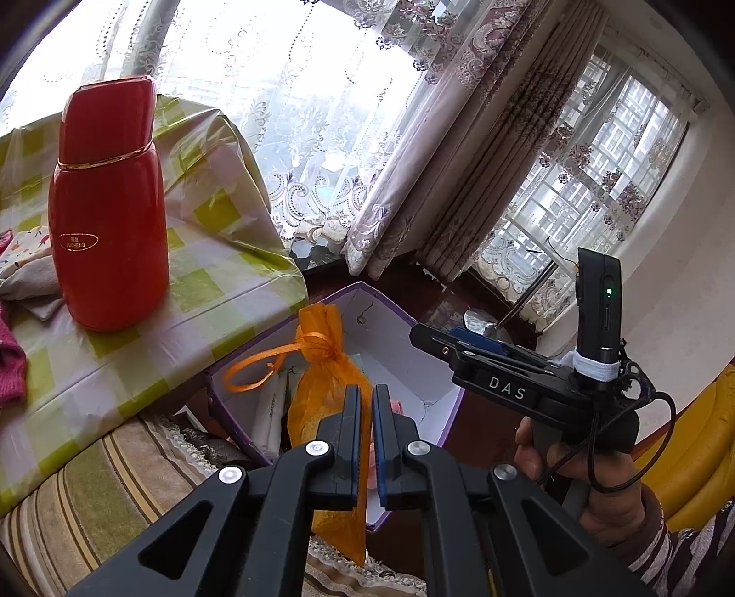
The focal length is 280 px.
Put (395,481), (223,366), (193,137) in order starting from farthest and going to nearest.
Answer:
(193,137) → (223,366) → (395,481)

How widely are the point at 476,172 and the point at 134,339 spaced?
1682 millimetres

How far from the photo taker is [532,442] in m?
0.153

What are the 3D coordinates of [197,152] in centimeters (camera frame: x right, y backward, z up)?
(-24.4, -31.4, 24.3)

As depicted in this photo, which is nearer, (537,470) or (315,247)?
(537,470)

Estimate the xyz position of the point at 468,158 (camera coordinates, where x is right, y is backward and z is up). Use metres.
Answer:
(0.575, -1.287, 0.861)

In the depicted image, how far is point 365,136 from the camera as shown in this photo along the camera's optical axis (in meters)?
0.943

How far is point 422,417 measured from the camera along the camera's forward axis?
0.479 metres

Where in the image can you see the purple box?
(441, 413)

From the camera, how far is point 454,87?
28.98 inches

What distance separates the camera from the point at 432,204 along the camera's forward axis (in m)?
1.368

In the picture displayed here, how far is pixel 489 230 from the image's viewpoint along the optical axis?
1.507m

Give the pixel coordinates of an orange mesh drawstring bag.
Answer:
[322,395]

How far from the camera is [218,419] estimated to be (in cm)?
25.6

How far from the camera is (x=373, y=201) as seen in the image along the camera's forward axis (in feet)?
3.841

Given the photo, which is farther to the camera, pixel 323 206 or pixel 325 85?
pixel 323 206

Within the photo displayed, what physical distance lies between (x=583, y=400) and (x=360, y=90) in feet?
3.303

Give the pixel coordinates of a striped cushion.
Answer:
(92, 496)

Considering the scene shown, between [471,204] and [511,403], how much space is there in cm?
161.3

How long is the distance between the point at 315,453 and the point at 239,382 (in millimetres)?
295
